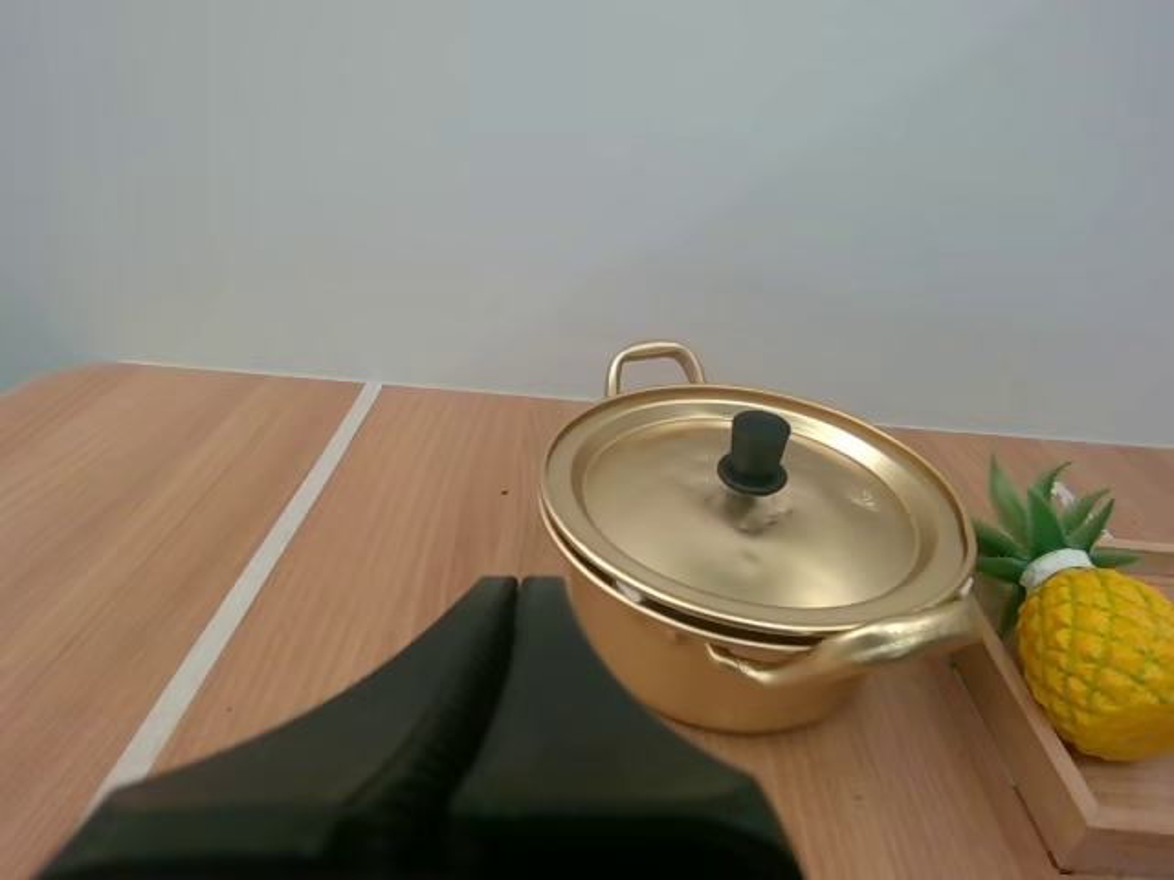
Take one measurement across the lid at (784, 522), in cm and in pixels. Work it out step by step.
True size ≈ 16.6 cm
Endpoints: (564, 430), (955, 594)
Size in pixels = √((955 - 564)² + (594 - 430)²) = 424 px
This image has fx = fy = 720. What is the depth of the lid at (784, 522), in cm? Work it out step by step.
Distance = focal length · true size / size in pixels = 720 · 16.6 / 424 = 28.2 cm
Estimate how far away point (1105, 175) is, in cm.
40.9
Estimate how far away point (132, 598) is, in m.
0.304
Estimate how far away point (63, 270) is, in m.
0.454
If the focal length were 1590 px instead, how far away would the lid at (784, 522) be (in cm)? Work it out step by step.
Distance = focal length · true size / size in pixels = 1590 · 16.6 / 424 = 62.3 cm
